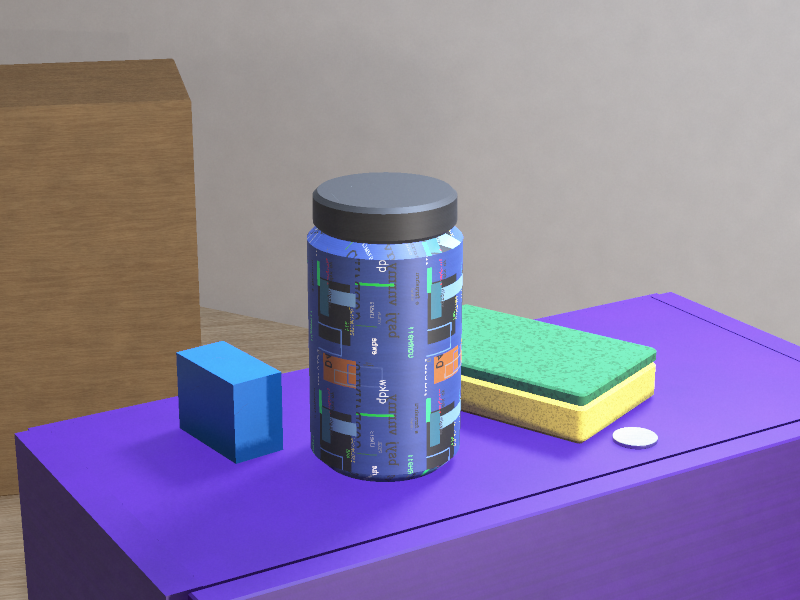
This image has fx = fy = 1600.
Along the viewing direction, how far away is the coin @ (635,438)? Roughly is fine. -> 71 centimetres
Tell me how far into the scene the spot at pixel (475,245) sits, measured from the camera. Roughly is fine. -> 402 centimetres
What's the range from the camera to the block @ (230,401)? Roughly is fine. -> 68 centimetres
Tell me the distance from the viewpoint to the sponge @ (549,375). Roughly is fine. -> 72 centimetres
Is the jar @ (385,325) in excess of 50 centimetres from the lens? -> Yes
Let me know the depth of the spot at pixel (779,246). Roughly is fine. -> 362 centimetres
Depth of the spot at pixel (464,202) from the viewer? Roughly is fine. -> 400 centimetres
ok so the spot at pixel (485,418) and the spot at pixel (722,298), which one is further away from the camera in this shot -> The spot at pixel (722,298)
